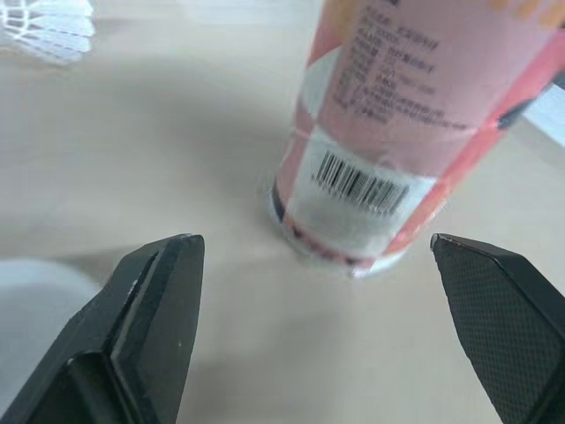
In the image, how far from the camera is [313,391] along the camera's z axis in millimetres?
97

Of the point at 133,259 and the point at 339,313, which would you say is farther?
the point at 339,313

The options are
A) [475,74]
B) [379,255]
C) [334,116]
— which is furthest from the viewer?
[379,255]

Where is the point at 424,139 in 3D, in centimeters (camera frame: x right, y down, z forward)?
(3.4, -1.8, 8.5)

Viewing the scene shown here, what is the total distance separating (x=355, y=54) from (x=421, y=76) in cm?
1.8

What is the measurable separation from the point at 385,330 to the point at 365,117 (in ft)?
0.232

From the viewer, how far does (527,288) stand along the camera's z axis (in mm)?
66

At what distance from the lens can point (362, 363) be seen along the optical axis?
0.106 meters

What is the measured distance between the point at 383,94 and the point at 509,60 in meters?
0.026

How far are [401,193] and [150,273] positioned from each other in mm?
69

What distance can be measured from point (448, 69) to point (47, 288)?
124mm

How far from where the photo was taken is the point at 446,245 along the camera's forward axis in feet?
0.320

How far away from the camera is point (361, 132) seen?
0.298ft

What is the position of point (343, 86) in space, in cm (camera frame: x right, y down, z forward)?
(1.5, -3.3, 8.9)

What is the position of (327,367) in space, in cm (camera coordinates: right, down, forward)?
(1.3, 4.6, 10.4)

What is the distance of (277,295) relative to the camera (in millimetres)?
119

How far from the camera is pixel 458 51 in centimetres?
7.0

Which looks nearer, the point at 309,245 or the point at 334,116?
the point at 334,116

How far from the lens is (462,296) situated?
8.8 centimetres

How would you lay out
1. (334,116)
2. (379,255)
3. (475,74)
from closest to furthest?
(475,74) < (334,116) < (379,255)

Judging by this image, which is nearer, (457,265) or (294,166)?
(457,265)

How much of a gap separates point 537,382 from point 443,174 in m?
0.052

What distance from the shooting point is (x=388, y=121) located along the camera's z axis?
85mm
